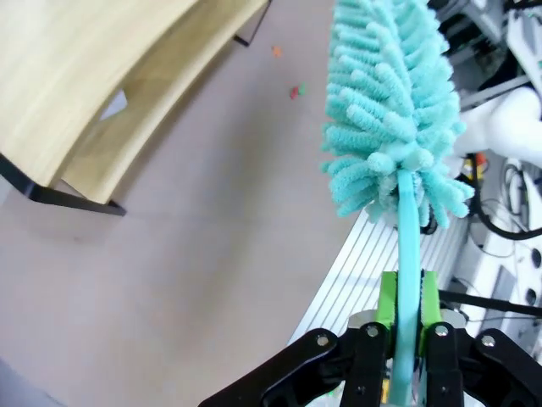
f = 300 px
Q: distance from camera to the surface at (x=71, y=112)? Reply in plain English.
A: 264 mm.
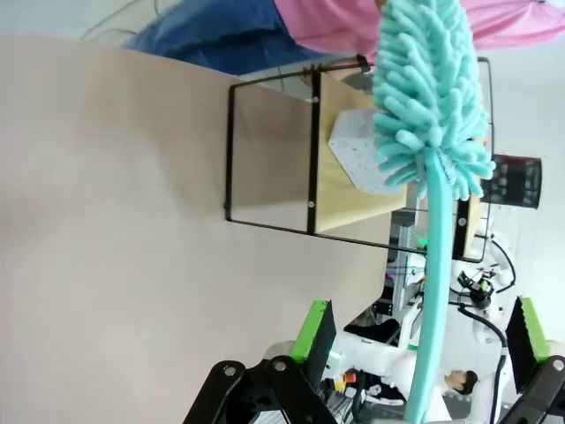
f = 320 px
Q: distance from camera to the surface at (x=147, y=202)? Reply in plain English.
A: 383 mm.
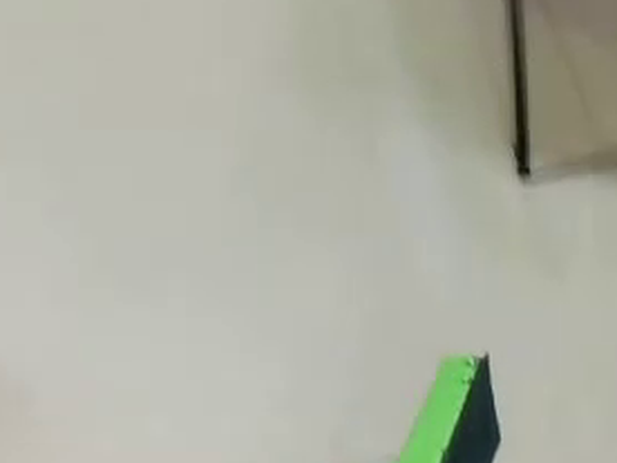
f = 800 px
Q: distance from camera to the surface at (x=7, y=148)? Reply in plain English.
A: 352 mm.
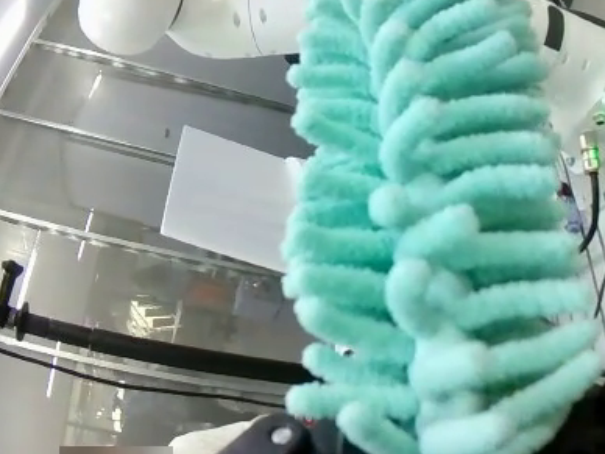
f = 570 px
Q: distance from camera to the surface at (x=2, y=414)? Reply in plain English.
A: 2132 mm.
